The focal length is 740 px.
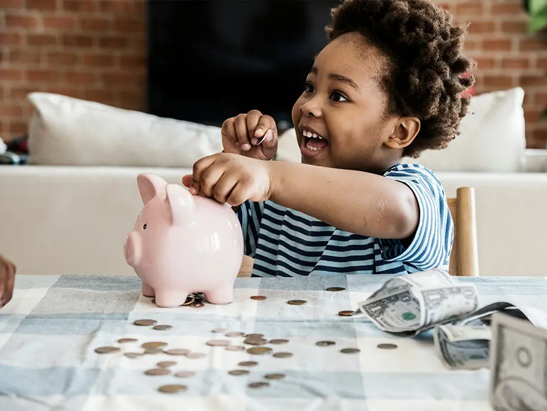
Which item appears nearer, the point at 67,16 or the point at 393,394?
the point at 393,394

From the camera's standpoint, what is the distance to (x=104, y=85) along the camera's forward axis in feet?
15.7

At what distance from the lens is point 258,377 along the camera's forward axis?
582mm

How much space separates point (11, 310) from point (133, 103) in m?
4.15

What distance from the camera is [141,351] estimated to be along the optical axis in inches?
25.3

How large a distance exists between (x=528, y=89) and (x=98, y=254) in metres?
3.50

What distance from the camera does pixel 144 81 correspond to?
4802 mm

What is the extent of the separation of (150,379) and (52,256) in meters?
1.63

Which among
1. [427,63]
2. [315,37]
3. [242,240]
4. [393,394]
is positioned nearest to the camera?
[393,394]

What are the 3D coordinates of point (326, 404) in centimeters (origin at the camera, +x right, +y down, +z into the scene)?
(4, 14, 54)

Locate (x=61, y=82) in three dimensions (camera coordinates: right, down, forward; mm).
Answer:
(-1368, -792, 4769)

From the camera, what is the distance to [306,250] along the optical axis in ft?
4.08

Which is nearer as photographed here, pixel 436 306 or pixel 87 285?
pixel 436 306

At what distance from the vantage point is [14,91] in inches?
188

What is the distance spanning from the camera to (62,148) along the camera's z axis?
6.78 feet

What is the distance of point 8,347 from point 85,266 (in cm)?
151

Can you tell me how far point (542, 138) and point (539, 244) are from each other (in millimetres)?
3052

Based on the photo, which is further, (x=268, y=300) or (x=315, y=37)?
(x=315, y=37)

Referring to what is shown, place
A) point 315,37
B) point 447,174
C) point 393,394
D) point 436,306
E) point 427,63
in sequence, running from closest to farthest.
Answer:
point 393,394 → point 436,306 → point 427,63 → point 447,174 → point 315,37

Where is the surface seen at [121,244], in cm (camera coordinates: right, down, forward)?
(-43, 11, 209)

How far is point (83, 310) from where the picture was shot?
2.54ft

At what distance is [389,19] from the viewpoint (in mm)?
1148

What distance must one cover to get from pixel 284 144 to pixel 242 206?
0.72 meters
